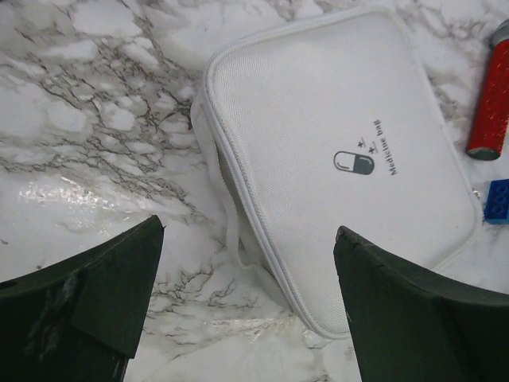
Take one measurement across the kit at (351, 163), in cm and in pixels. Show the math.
True span ≈ 23.6 cm
Edges: (224, 217), (446, 124)
Apparent span = sqrt((446 - 224)^2 + (217 - 124)^2) = 241 px
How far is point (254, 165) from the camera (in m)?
0.24
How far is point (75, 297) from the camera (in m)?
0.08
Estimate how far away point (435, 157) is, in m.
0.29
